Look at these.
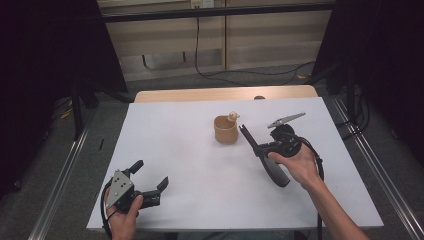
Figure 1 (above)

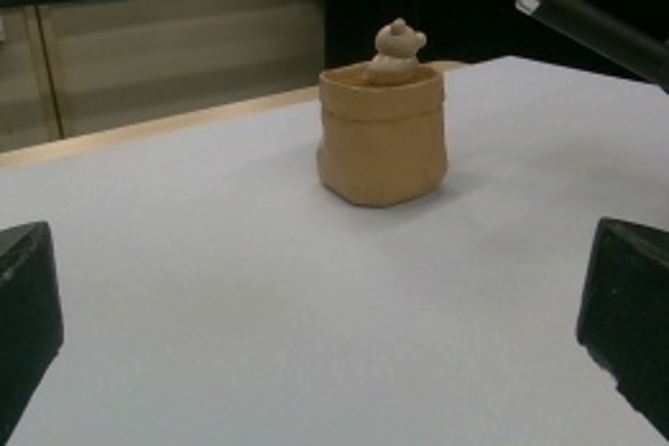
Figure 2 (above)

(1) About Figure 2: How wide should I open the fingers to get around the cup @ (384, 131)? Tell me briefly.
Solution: Something like 7.7 centimeters.
